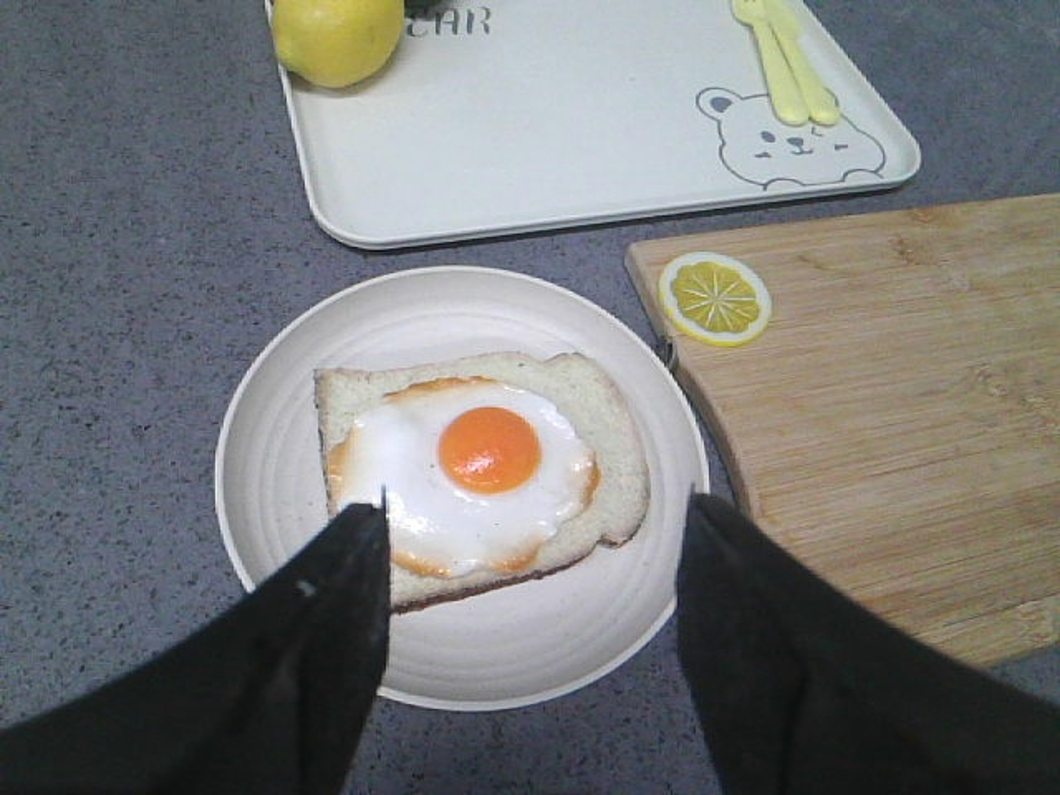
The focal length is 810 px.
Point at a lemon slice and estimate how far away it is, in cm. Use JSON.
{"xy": [716, 298], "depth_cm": 41.0}
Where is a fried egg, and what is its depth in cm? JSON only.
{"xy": [481, 464], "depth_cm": 32.8}
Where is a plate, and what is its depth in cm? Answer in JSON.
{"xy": [520, 645], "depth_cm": 31.2}
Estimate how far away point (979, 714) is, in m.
0.07
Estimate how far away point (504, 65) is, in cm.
52.1
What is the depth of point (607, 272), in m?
0.44
